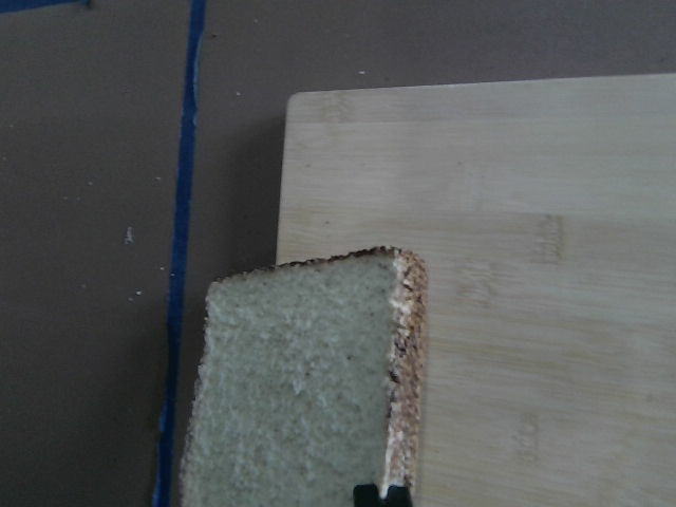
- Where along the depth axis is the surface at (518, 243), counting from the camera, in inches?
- 7.7 inches
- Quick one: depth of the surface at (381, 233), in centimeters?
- 21.5 centimeters
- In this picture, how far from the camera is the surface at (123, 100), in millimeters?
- 285 millimeters
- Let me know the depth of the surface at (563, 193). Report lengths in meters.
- 0.193 meters
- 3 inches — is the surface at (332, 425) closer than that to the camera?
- no
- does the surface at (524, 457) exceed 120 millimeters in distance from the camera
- yes
